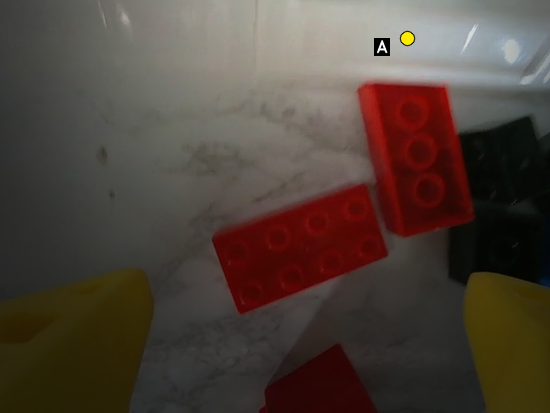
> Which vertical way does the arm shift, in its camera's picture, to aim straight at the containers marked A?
up
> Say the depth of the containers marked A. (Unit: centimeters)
13.7
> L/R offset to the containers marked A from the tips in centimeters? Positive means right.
3.3
